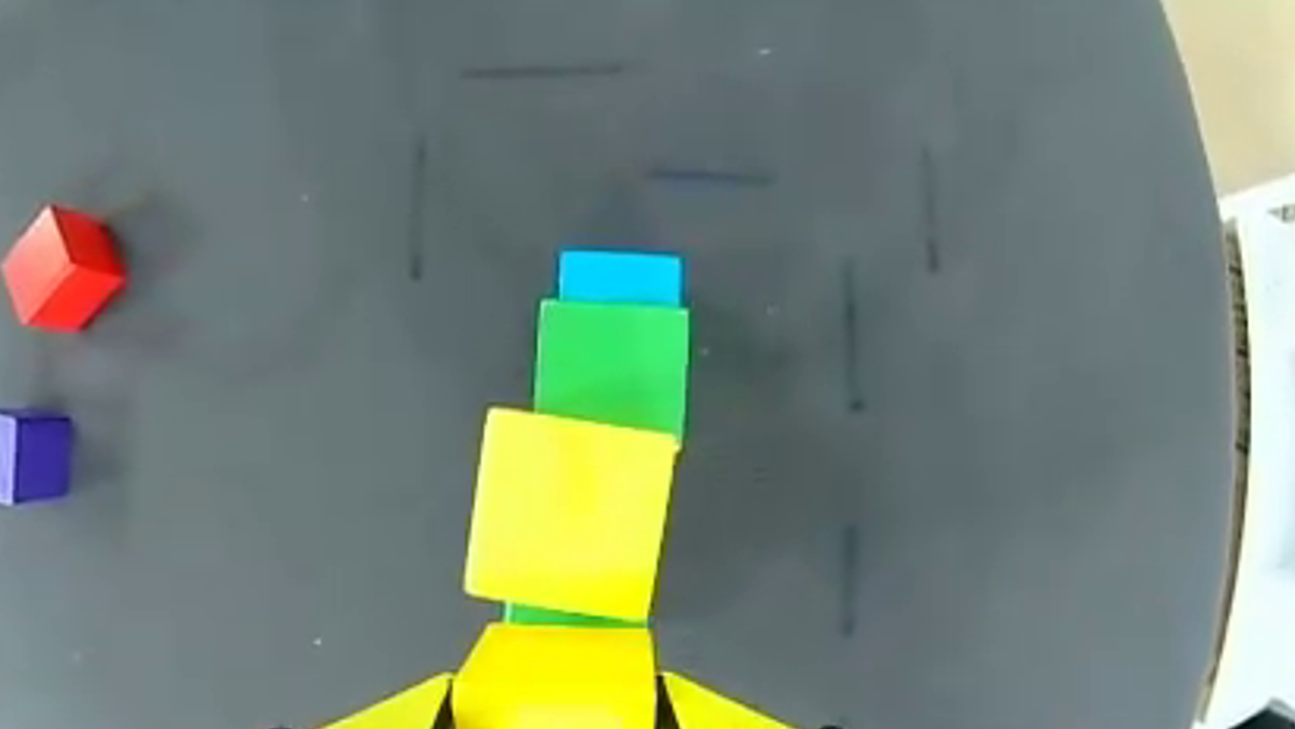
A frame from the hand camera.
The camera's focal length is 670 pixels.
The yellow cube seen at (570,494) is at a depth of 10.2 cm.
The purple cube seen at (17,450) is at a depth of 16.1 cm.
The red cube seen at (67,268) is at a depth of 15.8 cm.
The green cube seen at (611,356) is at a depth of 13.0 cm.
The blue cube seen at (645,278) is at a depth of 15.7 cm.
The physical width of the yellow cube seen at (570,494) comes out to 2.9 cm.
